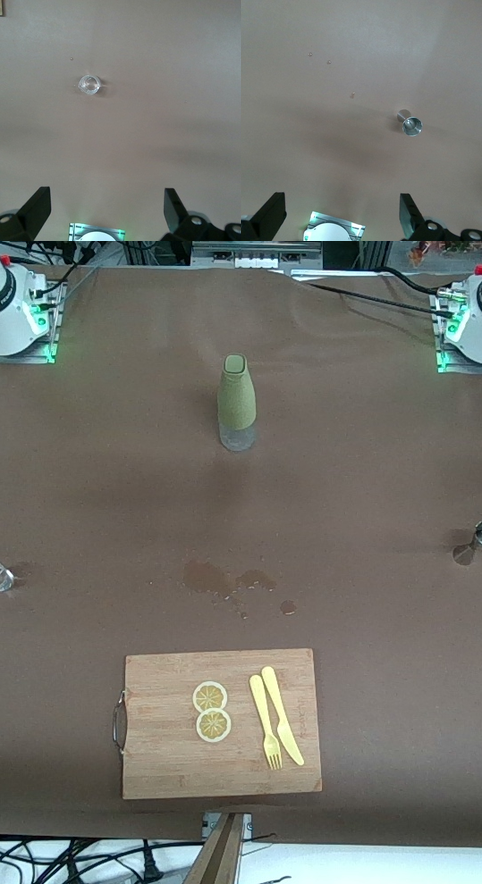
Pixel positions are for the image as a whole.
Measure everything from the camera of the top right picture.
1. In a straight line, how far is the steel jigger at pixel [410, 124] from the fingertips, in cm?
Around 37.0 centimeters.
